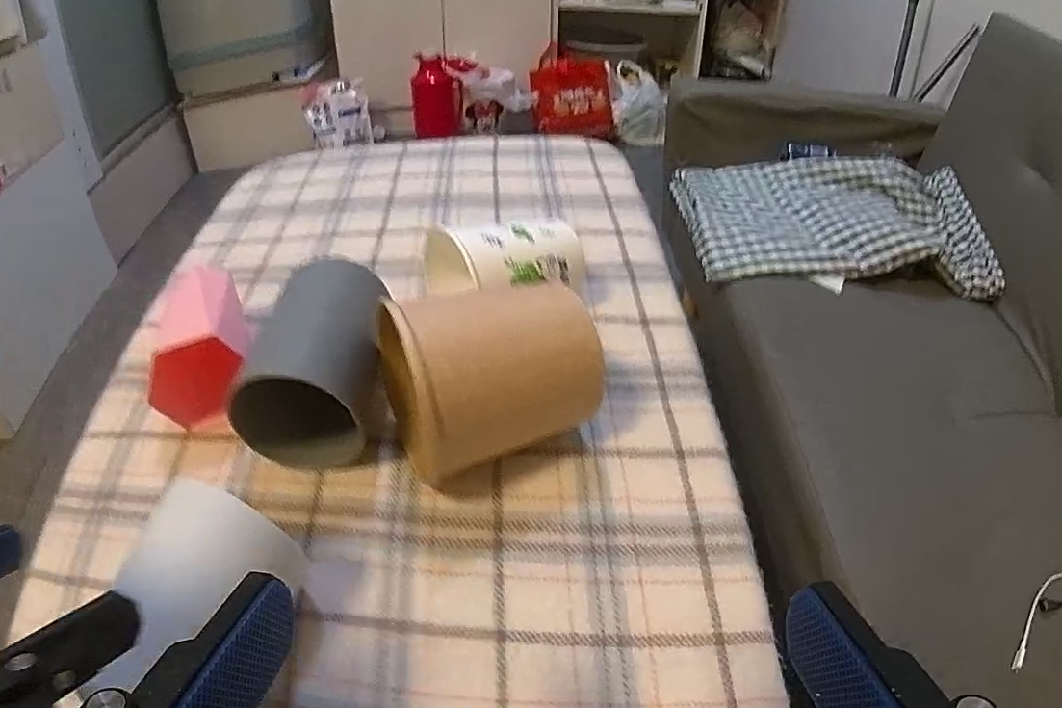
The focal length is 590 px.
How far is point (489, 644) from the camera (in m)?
0.235
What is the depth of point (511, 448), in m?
0.276
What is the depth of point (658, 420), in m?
0.319
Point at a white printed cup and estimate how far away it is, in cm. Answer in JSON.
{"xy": [504, 253], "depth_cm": 32.1}
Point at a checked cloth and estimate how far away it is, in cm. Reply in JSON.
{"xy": [832, 214], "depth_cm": 78.9}
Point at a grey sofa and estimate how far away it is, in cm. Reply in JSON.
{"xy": [1024, 379], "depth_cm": 63.0}
